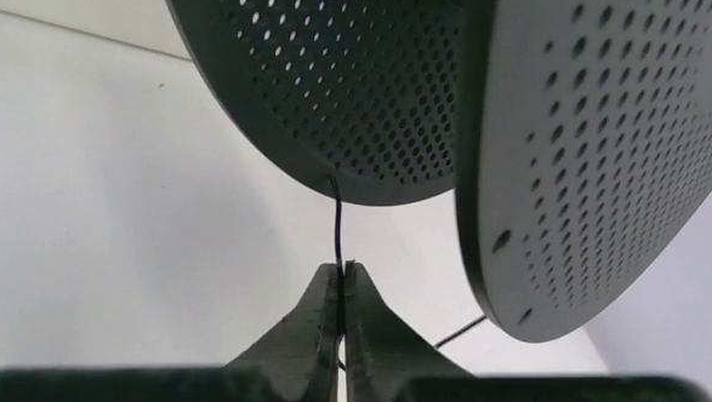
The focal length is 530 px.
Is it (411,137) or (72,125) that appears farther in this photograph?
(72,125)

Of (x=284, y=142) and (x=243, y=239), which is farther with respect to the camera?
(x=243, y=239)

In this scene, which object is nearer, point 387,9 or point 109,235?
point 387,9

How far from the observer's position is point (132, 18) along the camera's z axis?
0.354 metres

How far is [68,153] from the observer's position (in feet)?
0.993

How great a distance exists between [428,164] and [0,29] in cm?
30.4

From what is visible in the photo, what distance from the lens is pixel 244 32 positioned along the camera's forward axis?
0.312ft

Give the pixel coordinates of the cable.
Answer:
(337,219)

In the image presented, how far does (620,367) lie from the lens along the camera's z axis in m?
0.645

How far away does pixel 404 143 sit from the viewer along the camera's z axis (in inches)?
5.51

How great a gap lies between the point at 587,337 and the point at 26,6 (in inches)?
25.45

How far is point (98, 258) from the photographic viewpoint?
0.928ft

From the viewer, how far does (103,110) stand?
1.095ft

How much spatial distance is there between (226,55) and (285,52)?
1.3 cm

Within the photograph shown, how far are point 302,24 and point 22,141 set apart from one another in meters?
0.257

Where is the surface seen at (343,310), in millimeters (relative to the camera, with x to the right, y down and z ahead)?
(-3, 22, 107)

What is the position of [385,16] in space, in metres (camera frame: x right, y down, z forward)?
(0.006, -0.041, 0.115)

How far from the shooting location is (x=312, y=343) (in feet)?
0.286
